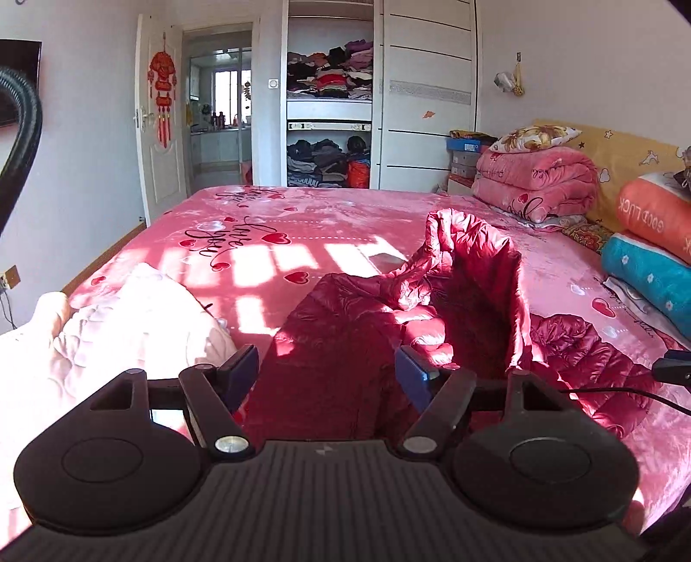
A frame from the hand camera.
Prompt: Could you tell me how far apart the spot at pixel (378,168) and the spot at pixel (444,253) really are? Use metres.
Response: 2.07 m.

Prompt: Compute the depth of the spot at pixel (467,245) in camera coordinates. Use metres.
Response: 0.49 m.

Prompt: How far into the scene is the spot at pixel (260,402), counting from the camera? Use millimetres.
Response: 374 mm.

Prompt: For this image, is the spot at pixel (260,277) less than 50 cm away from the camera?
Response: No.

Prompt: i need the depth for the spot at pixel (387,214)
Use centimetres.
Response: 117 cm.

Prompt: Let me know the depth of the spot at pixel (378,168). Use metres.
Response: 2.44 m.

